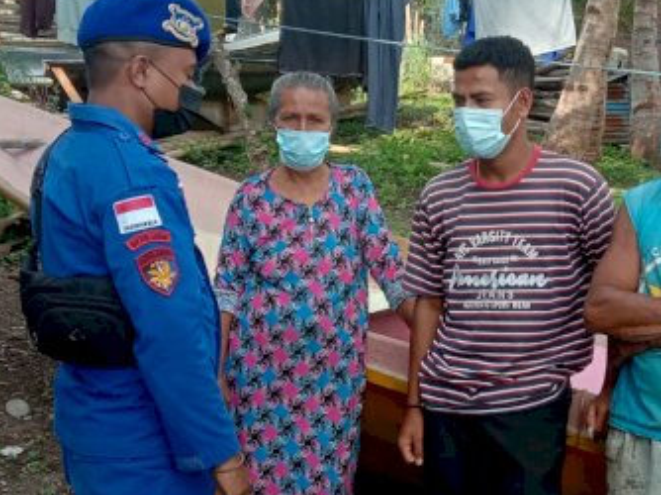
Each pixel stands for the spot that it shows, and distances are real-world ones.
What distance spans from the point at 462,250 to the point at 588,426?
1.81 feet

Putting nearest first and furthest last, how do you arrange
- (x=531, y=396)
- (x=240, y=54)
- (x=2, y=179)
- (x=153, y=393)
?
(x=153, y=393), (x=531, y=396), (x=2, y=179), (x=240, y=54)

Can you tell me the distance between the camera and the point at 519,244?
8.36 ft

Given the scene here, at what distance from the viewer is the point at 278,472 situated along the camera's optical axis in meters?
3.05

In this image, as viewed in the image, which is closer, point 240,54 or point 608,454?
point 608,454

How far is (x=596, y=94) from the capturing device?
11449 mm

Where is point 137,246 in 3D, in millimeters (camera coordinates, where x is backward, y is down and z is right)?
(-2116, 0, -350)

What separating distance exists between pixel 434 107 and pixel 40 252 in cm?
1364

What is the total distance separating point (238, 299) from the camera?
3.01 meters

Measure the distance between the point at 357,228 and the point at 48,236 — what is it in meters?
0.99

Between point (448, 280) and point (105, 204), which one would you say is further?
point (448, 280)

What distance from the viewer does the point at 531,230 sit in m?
2.55

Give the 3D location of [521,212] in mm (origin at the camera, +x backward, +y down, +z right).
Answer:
(-2560, -81, 441)

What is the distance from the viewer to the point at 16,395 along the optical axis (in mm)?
5057

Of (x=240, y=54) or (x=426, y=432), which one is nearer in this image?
(x=426, y=432)

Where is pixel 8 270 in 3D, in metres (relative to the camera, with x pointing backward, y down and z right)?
(-7.02, 0.15, -1.91)

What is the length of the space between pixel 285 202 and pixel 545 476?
3.29 feet

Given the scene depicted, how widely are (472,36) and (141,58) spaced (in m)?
9.38

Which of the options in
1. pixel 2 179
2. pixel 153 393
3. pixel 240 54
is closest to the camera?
pixel 153 393

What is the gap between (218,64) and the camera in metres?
9.87

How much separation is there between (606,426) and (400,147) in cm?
970

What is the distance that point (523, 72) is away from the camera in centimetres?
260

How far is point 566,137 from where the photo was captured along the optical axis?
11.5m
